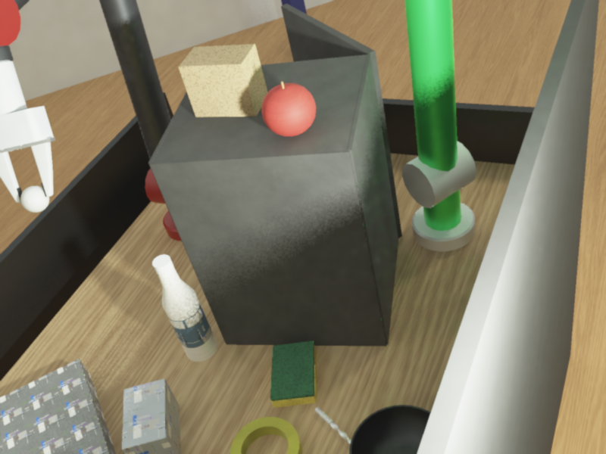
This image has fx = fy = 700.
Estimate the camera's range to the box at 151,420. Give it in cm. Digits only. 111
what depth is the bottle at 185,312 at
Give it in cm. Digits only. 120
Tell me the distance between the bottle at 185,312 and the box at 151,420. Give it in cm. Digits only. 19
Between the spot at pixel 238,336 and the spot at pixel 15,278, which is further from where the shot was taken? spot at pixel 15,278
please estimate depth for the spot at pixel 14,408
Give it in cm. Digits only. 122
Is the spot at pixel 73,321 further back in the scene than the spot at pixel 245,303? yes
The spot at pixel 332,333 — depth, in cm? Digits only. 122
